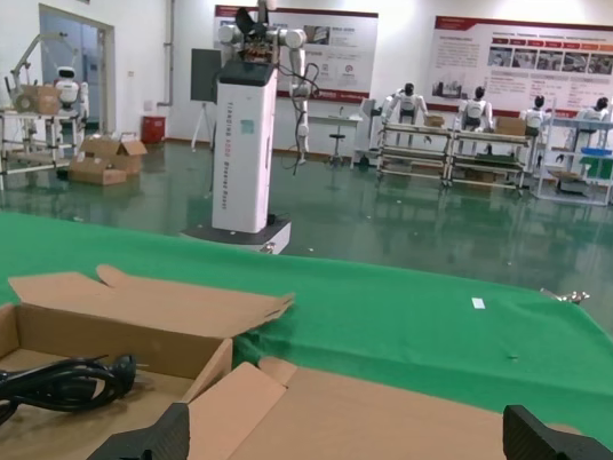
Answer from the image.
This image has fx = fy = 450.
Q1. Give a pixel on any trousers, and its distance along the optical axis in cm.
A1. not found

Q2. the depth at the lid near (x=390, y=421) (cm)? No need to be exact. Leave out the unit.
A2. 41

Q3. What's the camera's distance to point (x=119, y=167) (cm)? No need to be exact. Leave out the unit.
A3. 499

